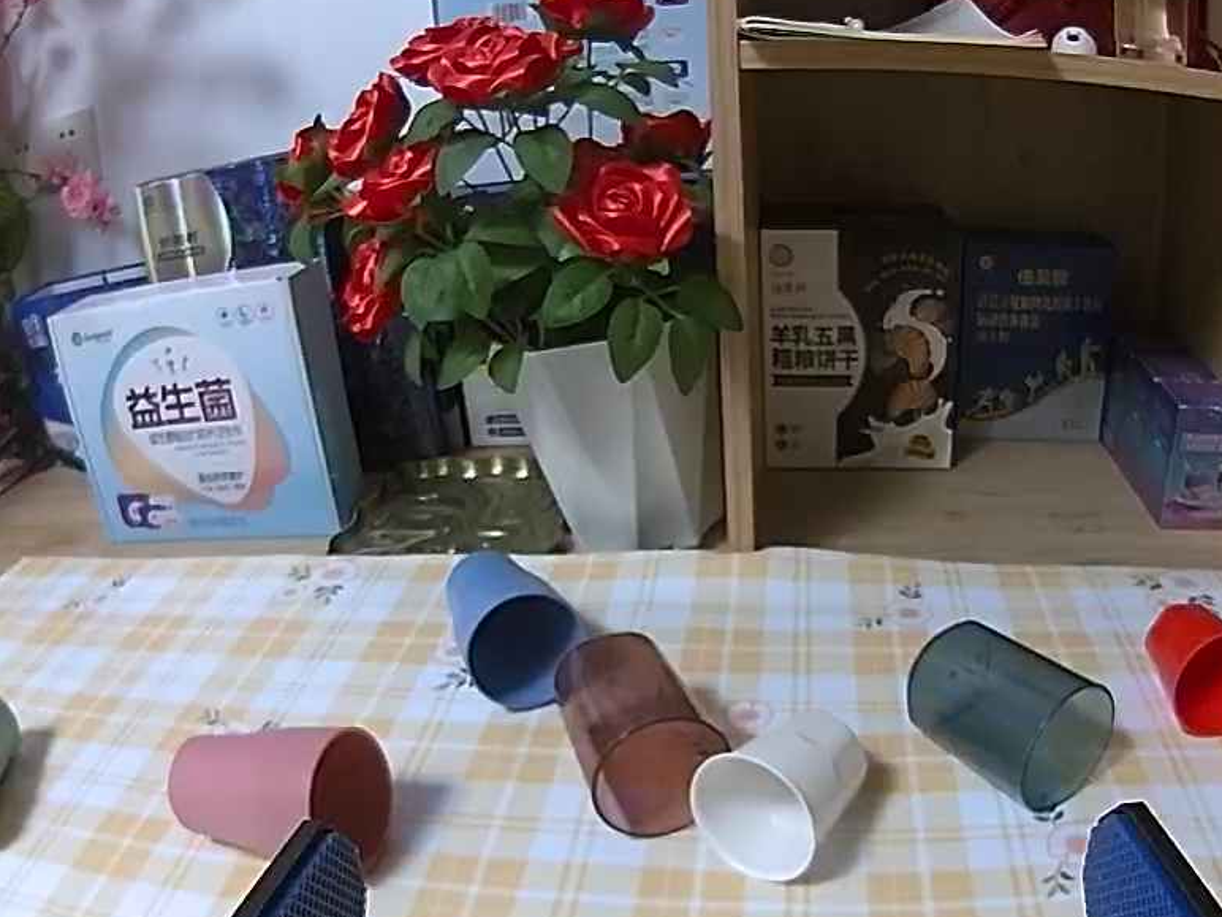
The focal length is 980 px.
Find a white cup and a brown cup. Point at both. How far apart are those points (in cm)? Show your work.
White cup: at (771, 797), depth ≈ 44.1 cm
Brown cup: at (638, 734), depth ≈ 43.4 cm
Difference across the image ≈ 6.7 cm
Depth difference = 44.1 - 43.4 = 0.7 cm
Total distance = sqrt(difference across the image^2 + depth difference^2) = sqrt(6.7^2 + 0.7^2) = 6.7 cm
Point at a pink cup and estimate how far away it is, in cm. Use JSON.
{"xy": [252, 791], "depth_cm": 41.3}
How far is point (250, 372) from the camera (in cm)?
74.2
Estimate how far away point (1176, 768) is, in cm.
48.1
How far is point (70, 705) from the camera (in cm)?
55.8
